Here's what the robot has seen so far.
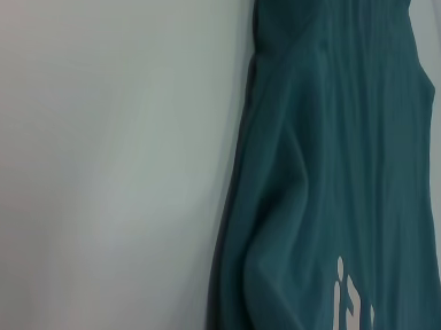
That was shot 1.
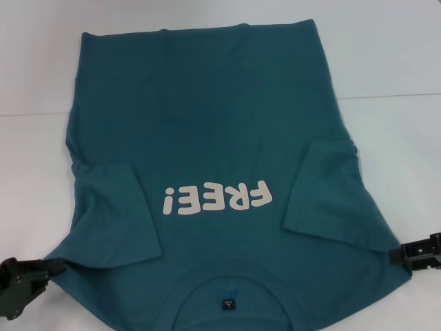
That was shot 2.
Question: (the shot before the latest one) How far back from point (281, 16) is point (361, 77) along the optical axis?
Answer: Approximately 204 mm.

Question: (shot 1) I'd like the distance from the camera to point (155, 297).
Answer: Approximately 197 mm.

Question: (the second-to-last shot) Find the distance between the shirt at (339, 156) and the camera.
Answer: Approximately 411 mm.

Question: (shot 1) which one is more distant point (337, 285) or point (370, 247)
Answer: Point (370, 247).

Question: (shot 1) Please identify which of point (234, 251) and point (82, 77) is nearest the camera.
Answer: Point (82, 77).

